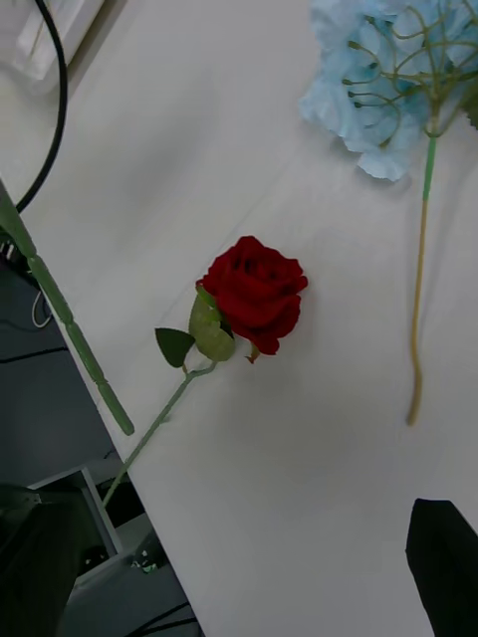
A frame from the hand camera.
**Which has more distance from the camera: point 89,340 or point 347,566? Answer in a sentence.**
Point 89,340 is more distant.

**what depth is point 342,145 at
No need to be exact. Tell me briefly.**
Depth: 34 cm.

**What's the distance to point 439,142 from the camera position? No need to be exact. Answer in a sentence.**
Point 439,142 sits about 29 cm away.

